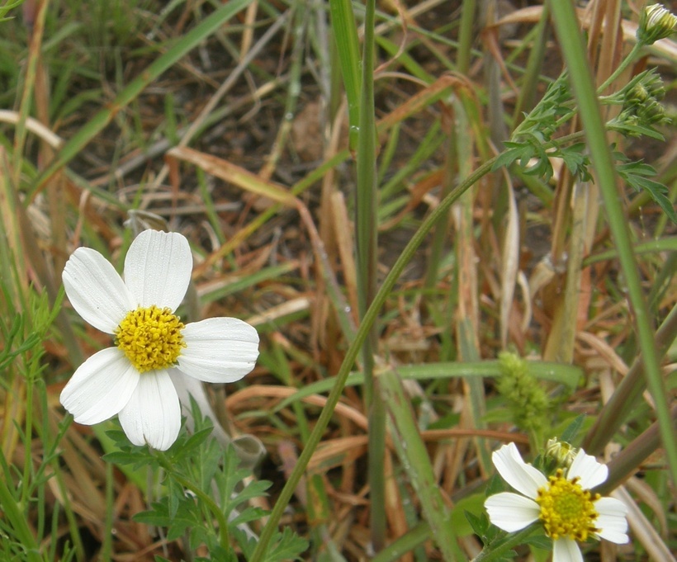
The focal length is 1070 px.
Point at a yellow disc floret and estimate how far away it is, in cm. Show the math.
Pixel: (567, 508)
Edges: (549, 478), (584, 540)
Apparent size = √((584 - 549)² + (540 - 478)²) = 71 px
Physical size ≈ 1.1 cm
Distance from the camera = focal length × physical size / apparent size = 1070 × 1.1 / 71 = 16.6 cm
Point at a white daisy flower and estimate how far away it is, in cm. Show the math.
Pixel: (146, 339)
Edges: (136, 238), (161, 450)
Apparent size = √((161 - 136)² + (450 - 238)²) = 213 px
Physical size ≈ 3.3 cm
Distance from the camera = focal length × physical size / apparent size = 1070 × 3.3 / 213 = 16.6 cm
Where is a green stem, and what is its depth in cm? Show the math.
Pixel: (355, 352)
Edges: (249, 560), (494, 158)
Apparent size = √((494 - 249)² + (560 - 158)²) = 471 px
Physical size ≈ 6.9 cm
Distance from the camera = focal length × physical size / apparent size = 1070 × 6.9 / 471 = 15.7 cm
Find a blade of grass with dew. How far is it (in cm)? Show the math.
Pixel: (451, 372)
Edges: (277, 404), (577, 367)
Apparent size = √((577 - 277)² + (404 - 367)²) = 302 px
Physical size ≈ 6.3 cm
Distance from the camera = focal length × physical size / apparent size = 1070 × 6.3 / 302 = 22.3 cm
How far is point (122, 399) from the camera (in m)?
0.16
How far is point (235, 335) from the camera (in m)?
0.17
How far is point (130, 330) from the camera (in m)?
0.17
